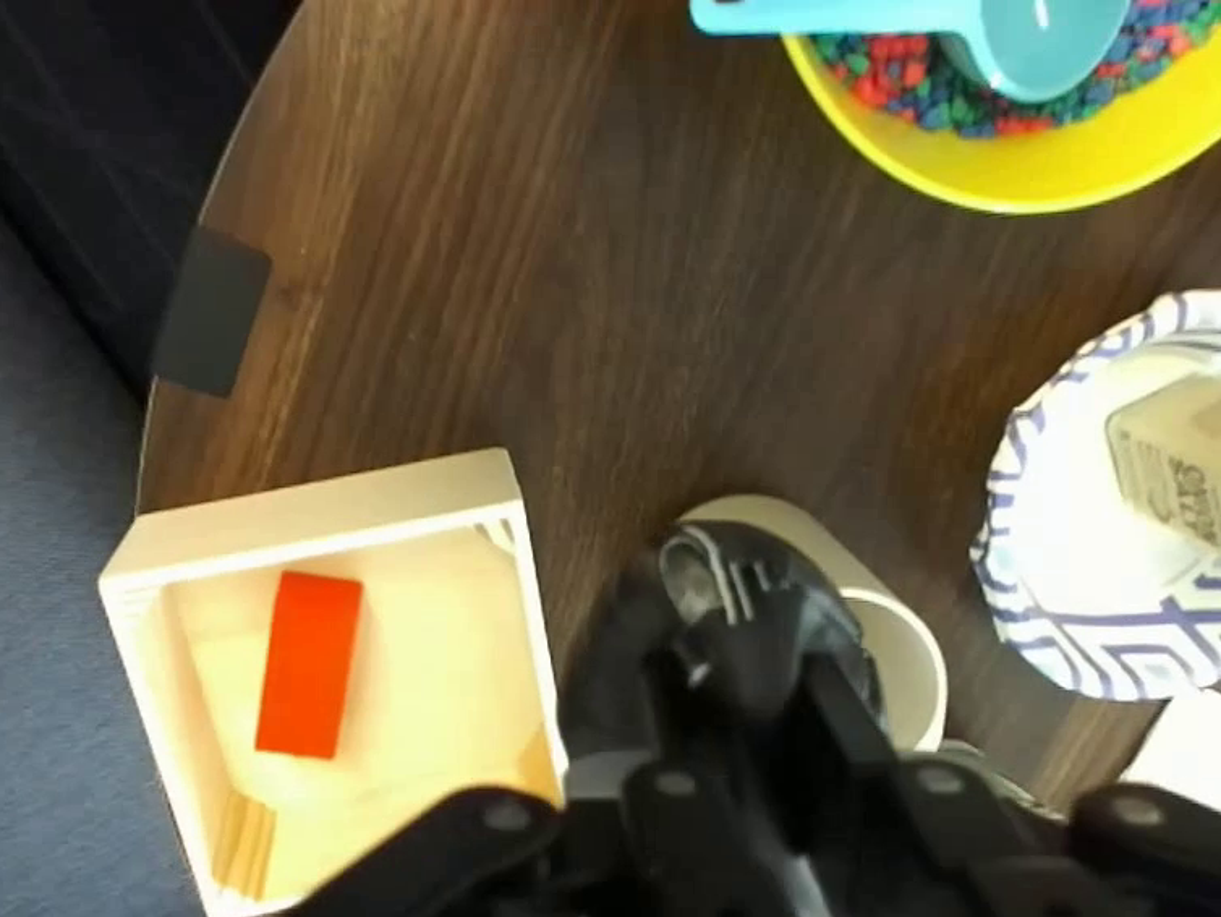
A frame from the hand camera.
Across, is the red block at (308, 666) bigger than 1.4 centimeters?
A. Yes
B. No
A
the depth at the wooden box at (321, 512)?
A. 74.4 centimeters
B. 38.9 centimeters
B
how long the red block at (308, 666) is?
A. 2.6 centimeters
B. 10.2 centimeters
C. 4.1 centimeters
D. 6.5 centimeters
D
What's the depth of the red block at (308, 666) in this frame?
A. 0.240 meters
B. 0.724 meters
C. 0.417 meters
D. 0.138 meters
C
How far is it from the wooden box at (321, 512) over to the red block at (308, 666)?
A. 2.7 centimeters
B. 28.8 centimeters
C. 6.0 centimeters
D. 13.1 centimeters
C
